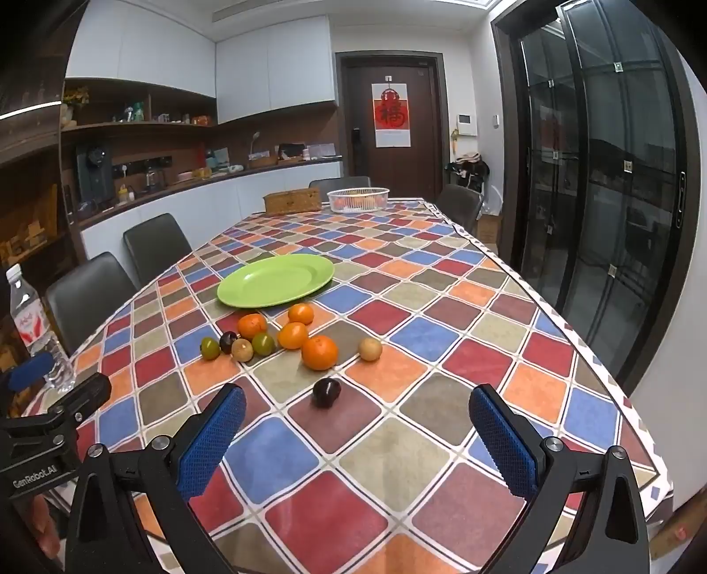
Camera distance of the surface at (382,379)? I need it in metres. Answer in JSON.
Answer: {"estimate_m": 0.27}
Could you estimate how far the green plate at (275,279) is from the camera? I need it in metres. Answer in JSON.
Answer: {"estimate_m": 0.51}
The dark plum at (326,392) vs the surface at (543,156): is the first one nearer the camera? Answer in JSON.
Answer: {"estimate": true}
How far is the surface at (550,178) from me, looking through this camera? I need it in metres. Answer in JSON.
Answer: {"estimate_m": 1.29}
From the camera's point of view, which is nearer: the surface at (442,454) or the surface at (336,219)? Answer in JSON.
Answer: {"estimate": "surface at (442,454)"}
